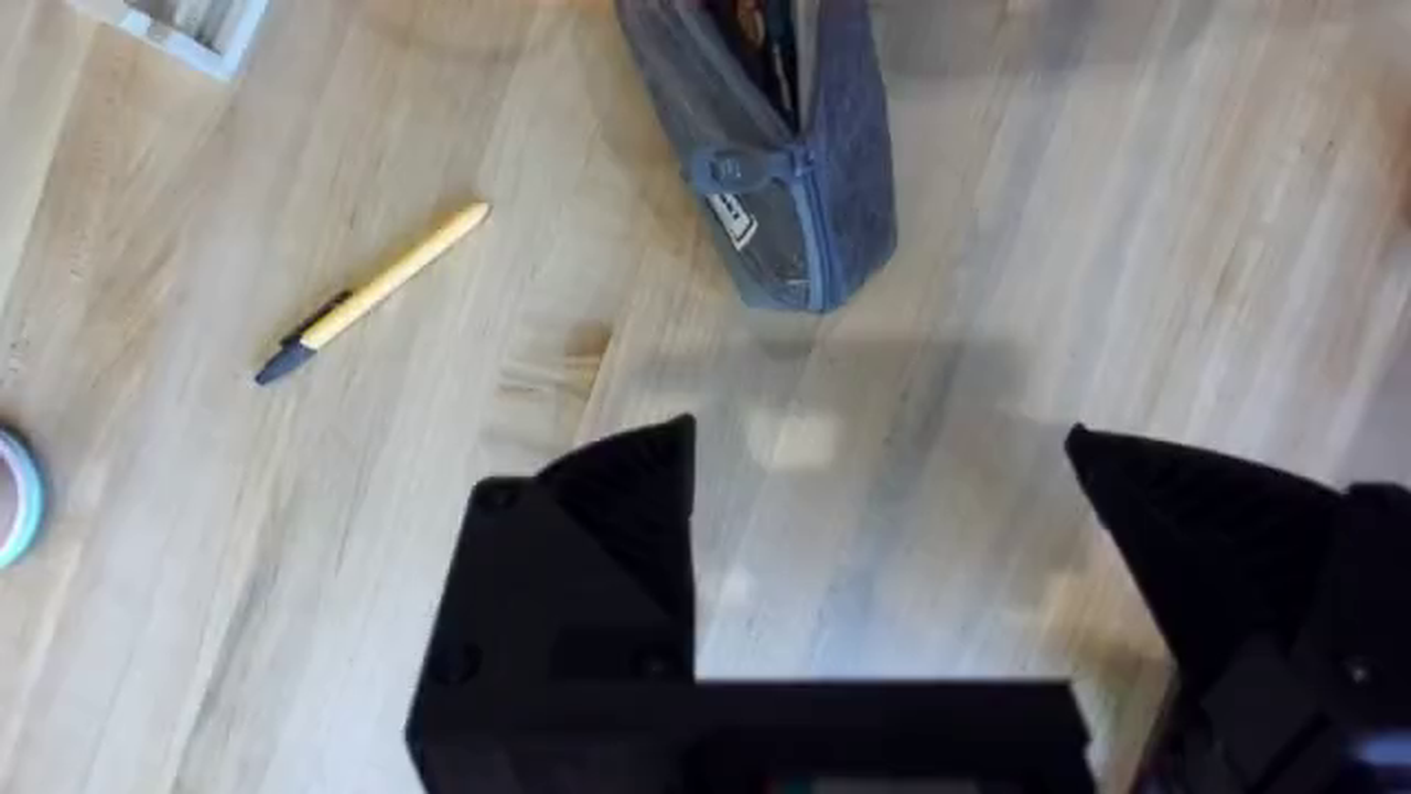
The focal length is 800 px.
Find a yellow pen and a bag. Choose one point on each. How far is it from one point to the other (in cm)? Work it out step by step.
Yellow pen: at (349, 305), depth ≈ 40.0 cm
Bag: at (761, 73), depth ≈ 31.8 cm
Difference in the image plane ≈ 21.5 cm
Depth difference = 40.0 - 31.8 = 8.2 cm
Distance = √(difference in the image plane² + depth difference²) = √(21.5² + 8.2²) = 23.0 cm
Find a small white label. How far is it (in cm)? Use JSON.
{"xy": [737, 221], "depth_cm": 33.5}
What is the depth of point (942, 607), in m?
0.37
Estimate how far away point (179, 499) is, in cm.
41.9
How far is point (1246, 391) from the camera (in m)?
0.35
